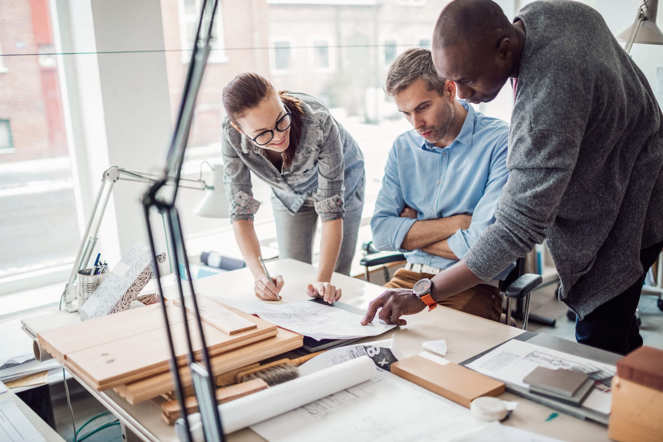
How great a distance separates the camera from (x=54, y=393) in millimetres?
2252

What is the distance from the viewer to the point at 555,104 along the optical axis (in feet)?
3.36

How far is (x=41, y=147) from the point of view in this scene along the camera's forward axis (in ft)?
7.70

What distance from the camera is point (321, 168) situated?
1793 mm

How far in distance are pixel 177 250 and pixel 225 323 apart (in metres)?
0.61

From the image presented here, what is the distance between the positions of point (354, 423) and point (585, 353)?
1.76 ft

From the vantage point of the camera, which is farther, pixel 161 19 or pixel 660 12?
pixel 660 12

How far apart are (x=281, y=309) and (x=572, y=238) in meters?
0.77

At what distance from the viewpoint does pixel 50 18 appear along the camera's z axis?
2254mm

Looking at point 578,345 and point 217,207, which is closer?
point 578,345

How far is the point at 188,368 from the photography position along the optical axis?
3.31 ft

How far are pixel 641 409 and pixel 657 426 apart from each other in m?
0.03

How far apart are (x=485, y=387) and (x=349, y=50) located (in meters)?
2.79

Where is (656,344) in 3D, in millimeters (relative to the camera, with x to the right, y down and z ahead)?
(1772, 675, 2820)

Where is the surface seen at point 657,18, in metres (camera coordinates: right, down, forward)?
(1.93, -1.20, 3.06)

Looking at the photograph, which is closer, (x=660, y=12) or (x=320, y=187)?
(x=320, y=187)

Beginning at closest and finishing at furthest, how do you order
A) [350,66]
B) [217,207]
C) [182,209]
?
[217,207] → [182,209] → [350,66]

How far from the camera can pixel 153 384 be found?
96 cm

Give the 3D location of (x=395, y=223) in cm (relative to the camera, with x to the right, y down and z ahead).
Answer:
(23, 1, 183)

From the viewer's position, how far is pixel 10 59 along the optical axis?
2.19 m

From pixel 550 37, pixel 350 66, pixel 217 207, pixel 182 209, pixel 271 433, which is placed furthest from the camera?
pixel 350 66

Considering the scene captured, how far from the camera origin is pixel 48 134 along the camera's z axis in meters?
2.35

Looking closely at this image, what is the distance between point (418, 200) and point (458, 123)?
0.30 meters
